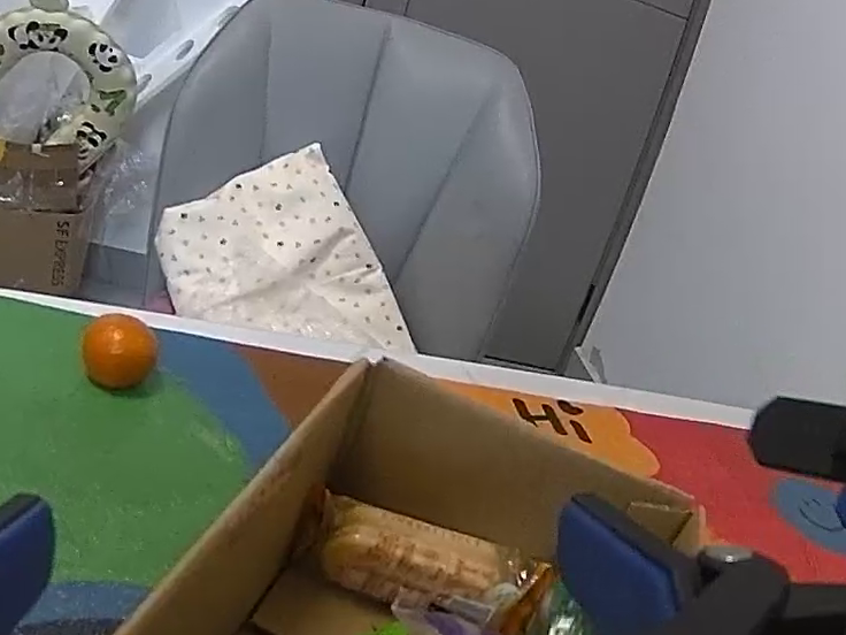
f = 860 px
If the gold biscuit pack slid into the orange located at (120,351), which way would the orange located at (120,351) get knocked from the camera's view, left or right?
left

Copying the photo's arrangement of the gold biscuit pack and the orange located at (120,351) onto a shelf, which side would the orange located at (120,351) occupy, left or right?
left

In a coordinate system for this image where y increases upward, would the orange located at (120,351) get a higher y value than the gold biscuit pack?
yes

